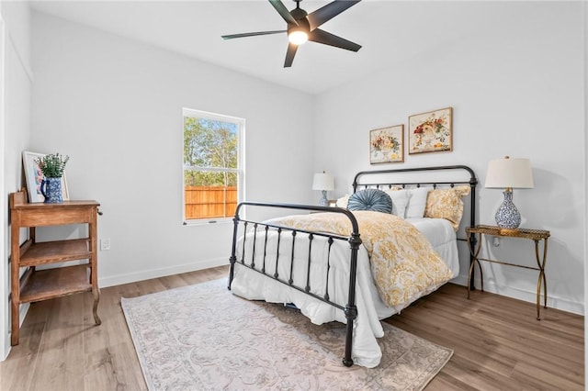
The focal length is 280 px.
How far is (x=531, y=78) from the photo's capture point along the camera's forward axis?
102 inches

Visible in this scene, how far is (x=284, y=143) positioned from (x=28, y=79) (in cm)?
296

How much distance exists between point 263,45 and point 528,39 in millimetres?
2608

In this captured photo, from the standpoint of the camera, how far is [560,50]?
2.44m

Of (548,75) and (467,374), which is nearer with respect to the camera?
(467,374)

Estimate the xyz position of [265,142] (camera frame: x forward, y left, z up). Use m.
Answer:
(4.21, 0.44, 0.80)

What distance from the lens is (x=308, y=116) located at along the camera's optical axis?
4.77 m

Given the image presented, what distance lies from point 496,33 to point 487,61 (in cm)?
27

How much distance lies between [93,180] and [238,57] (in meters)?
2.16

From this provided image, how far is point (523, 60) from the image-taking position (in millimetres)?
2635

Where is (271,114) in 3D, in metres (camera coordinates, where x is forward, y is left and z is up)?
(4.27, 0.34, 1.24)

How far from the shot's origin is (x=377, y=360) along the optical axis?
159 cm

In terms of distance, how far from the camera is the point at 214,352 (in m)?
1.74

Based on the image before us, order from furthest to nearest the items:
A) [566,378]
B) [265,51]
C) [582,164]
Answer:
[265,51] → [582,164] → [566,378]

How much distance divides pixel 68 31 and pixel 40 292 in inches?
96.0

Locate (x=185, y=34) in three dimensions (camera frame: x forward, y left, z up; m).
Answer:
(2.96, 1.15, 1.70)

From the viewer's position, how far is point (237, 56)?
3.44m

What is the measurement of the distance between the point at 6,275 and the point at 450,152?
3951mm

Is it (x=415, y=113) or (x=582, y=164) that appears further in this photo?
(x=415, y=113)

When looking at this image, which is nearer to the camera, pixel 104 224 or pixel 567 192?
pixel 567 192

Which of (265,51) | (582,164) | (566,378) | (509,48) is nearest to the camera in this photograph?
(566,378)

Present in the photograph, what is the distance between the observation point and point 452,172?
10.3 feet

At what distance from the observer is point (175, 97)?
3354mm
